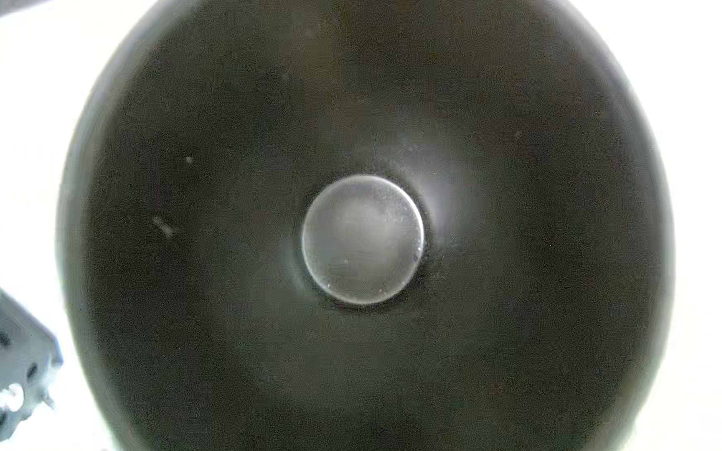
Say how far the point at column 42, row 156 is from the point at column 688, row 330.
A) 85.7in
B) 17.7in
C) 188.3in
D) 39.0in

B) 17.7in

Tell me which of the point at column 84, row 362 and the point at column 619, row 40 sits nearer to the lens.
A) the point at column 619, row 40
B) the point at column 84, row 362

B) the point at column 84, row 362

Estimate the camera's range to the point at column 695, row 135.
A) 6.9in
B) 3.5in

A) 6.9in

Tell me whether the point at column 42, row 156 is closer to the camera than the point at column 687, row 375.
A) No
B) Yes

A) No

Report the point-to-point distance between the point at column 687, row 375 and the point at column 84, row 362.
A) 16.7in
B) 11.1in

B) 11.1in

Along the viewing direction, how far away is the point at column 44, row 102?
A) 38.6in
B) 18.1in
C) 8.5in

C) 8.5in

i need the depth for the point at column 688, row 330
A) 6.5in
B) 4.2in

A) 6.5in

